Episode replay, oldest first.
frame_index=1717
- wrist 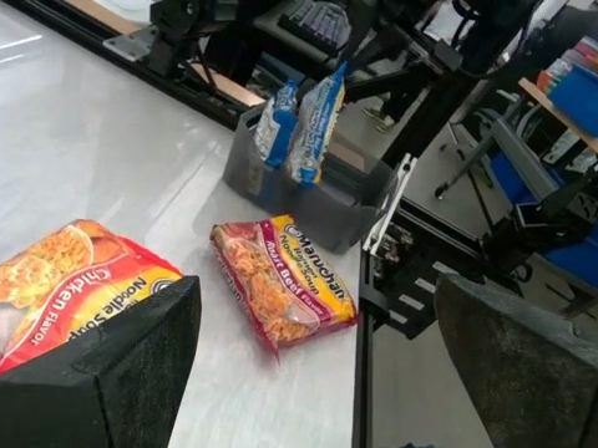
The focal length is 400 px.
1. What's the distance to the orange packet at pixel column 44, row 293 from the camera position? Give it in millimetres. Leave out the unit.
245
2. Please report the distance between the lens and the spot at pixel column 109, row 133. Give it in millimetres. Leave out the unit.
445
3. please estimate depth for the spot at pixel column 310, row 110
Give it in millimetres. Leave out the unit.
439
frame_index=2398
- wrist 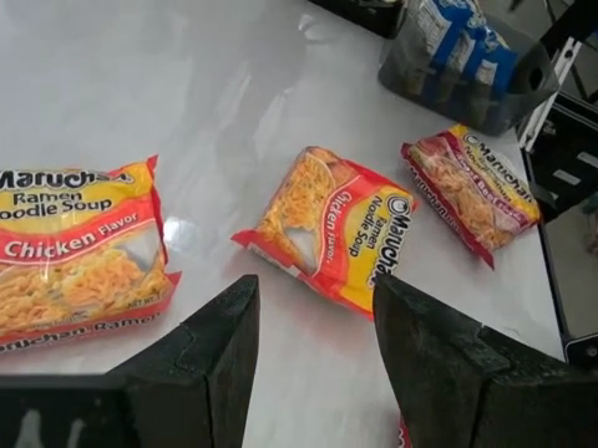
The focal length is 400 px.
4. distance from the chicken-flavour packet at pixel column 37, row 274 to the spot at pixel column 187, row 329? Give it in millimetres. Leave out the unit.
178
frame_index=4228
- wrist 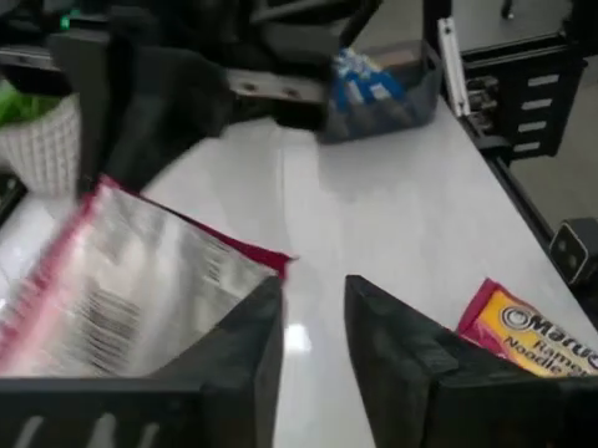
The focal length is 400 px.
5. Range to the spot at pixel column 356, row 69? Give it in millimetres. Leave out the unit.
546
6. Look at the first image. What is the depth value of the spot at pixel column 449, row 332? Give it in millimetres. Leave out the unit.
99
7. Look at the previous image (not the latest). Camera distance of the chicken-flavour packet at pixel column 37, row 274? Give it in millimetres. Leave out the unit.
206
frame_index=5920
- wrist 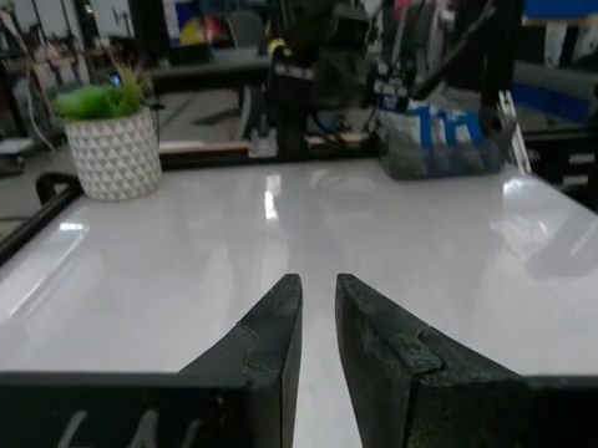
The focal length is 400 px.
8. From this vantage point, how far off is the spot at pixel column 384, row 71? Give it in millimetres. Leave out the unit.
520
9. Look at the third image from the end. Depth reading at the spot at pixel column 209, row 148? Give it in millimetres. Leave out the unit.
344
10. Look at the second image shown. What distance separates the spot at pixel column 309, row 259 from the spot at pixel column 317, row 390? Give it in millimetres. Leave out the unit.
85
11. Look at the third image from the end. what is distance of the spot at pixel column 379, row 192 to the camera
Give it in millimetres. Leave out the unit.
341
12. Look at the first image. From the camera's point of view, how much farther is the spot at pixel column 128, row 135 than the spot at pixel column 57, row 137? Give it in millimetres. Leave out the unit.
63
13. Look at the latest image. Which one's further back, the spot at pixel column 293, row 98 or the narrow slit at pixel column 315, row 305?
spot at pixel column 293, row 98
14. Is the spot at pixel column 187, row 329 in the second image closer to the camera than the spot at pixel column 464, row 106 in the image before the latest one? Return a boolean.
True
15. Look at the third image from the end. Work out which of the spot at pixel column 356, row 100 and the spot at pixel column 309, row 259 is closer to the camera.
spot at pixel column 309, row 259
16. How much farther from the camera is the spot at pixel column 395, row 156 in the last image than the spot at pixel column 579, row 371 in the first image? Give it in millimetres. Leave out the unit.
576
